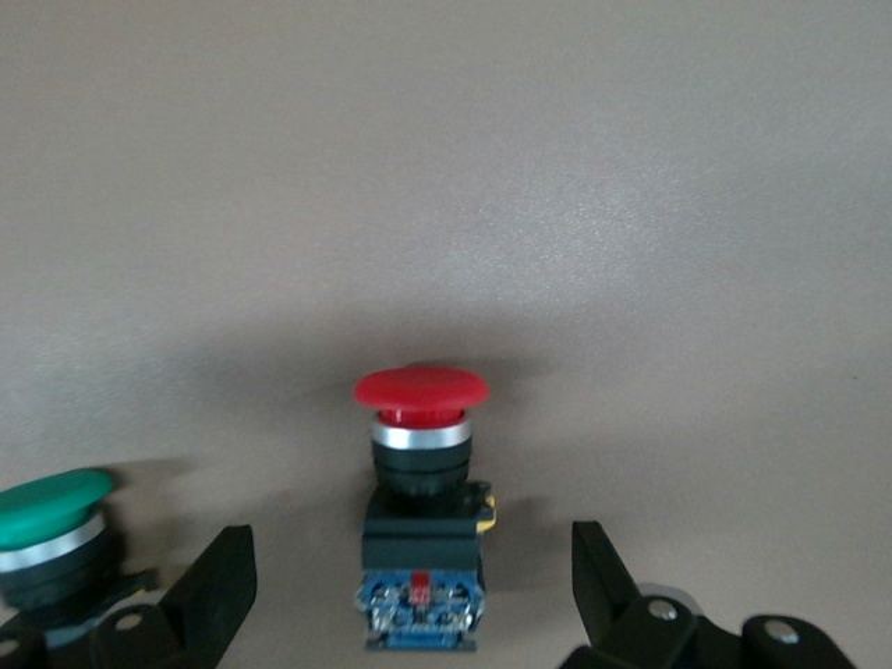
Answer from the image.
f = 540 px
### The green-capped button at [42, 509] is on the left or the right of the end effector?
Left, judging by the image.

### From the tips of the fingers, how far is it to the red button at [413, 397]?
About 1.7 in straight-line.

